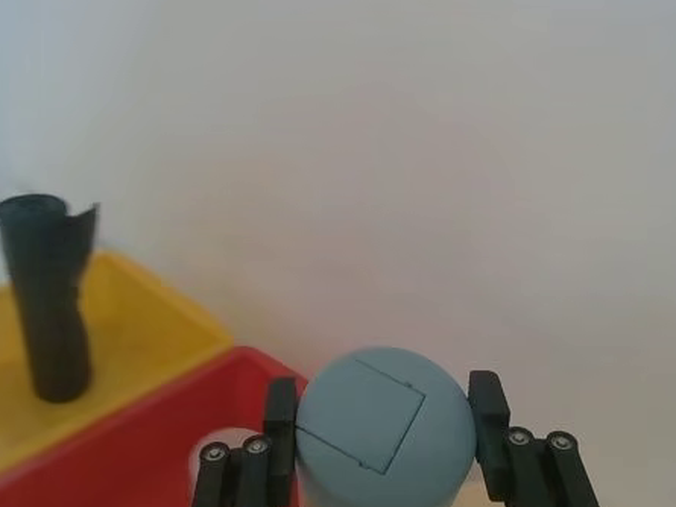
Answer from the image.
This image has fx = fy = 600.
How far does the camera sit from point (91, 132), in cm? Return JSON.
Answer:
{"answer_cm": 62.1}
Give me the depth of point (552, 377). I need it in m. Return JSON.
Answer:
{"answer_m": 0.346}
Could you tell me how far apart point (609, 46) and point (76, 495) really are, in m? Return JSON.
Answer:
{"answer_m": 0.375}
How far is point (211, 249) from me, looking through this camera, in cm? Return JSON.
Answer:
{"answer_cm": 54.6}
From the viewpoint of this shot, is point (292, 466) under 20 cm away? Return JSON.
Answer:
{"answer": true}
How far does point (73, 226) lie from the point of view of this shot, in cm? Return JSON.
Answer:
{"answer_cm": 36.4}
